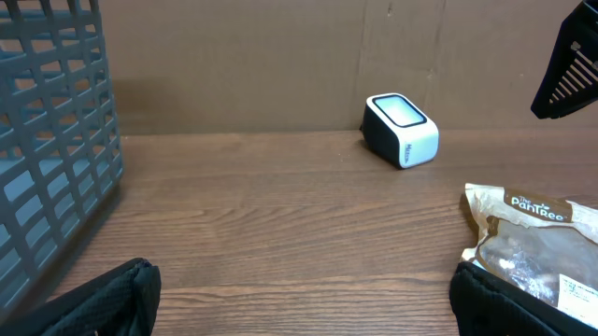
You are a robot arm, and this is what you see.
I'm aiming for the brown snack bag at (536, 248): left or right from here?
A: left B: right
B: right
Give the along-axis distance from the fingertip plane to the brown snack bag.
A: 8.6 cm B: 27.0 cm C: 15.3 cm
C: 15.3 cm
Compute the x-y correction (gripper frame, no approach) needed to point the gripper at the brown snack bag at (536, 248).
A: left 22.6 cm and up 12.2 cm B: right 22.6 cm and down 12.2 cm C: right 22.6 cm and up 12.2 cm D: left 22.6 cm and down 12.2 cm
B: right 22.6 cm and down 12.2 cm
